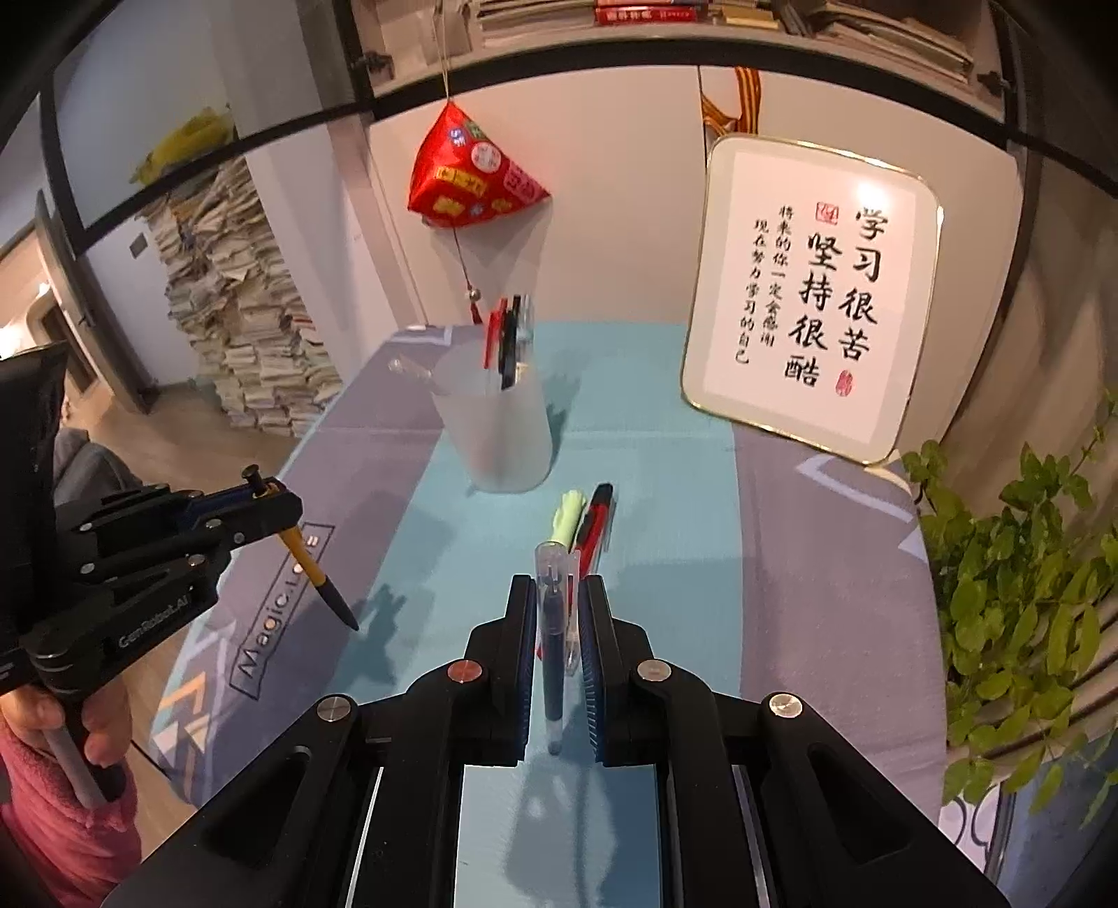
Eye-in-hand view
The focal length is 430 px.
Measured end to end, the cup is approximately 11.6 cm.
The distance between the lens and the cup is 27.9 cm.
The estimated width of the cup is 6.9 cm.
